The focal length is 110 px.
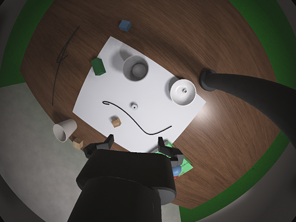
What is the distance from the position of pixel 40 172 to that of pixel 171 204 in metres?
1.122

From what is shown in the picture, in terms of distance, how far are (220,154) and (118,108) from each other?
603 millimetres

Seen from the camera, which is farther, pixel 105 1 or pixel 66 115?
pixel 66 115

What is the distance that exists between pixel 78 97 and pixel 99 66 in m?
0.195

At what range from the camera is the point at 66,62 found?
1.330 feet

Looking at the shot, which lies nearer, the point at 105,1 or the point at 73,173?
the point at 105,1

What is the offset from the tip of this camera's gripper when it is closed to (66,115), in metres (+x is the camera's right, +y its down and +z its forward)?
(-0.405, -0.019, 0.321)

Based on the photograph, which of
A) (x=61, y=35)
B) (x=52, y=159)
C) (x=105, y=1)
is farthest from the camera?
(x=52, y=159)

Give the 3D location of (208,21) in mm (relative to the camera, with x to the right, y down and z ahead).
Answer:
(261, -390, 332)

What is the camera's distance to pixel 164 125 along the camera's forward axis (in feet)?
1.554

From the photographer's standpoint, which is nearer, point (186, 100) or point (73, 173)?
point (186, 100)

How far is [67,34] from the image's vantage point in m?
0.363

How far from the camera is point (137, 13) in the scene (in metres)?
0.341

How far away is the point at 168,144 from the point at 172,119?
0.107m

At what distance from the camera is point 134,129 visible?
0.485 metres

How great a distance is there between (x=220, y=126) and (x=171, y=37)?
0.457 m

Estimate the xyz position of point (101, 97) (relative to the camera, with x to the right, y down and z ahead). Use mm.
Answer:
(-197, -56, 449)

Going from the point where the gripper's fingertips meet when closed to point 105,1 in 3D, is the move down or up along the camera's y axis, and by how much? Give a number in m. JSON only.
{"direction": "up", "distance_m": 0.548}

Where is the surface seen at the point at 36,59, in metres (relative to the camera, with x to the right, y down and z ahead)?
(-0.683, -0.315, 0.392)

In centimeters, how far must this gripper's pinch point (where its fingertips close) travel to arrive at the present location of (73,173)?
64.0

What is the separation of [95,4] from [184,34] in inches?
17.32

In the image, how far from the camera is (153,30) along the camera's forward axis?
0.363 m

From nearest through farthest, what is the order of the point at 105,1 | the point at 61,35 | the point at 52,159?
the point at 105,1 < the point at 61,35 < the point at 52,159

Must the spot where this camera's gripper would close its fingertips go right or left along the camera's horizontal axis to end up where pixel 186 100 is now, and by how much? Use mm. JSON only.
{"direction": "right", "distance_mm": 171}

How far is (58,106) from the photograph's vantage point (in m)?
0.471

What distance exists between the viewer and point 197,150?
1.674 feet

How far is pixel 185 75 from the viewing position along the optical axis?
16.22 inches
